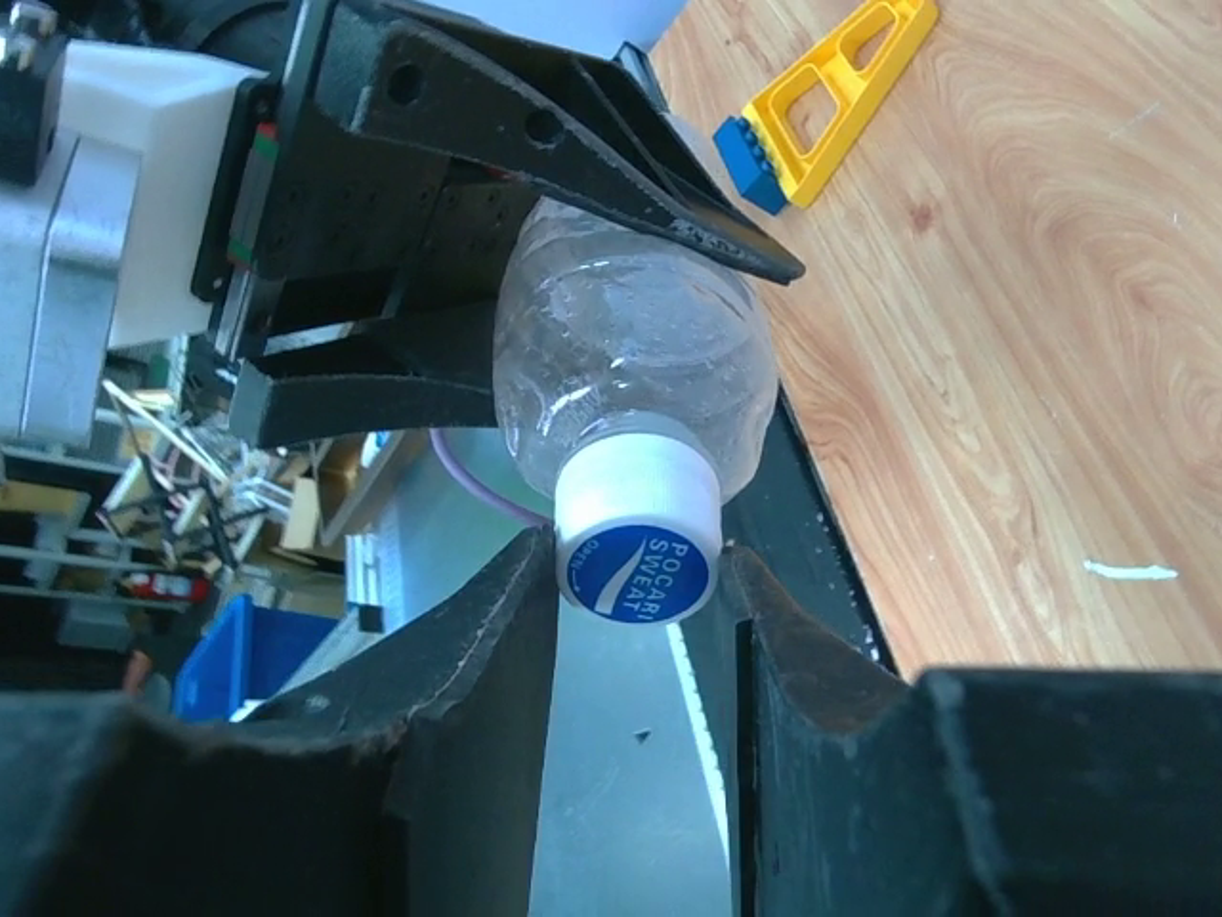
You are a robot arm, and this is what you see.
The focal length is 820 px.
Compared with the bottle at [631, 325], is the white cap at [636, 486] the object that calls for a narrower grip from the robot hand? yes
With a single light equally far from each, which of the bottle at [631, 325] or the white cap at [636, 486] would shade a tinier patch of the surface behind it? the white cap
